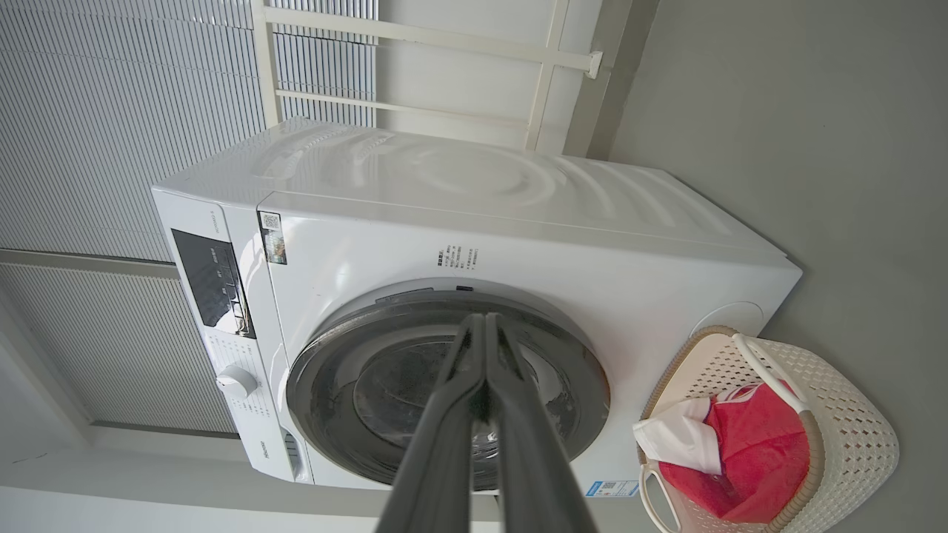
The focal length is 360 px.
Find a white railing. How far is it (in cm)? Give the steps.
Position in the image: (548, 54)
Opposite edges: (259, 74), (597, 74)
Apparent size = 597 - 259 = 338 px
Physical size ~ 103.4 cm
Distance = focal length * physical size / apparent size = 360 * 103.4 / 338 = 110.1 cm
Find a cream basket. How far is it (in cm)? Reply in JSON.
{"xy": [726, 360], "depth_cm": 49.0}
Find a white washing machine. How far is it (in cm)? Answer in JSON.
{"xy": [357, 234], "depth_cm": 42.3}
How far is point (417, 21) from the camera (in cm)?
110.5
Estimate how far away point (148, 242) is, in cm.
143.4
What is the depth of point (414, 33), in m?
1.028
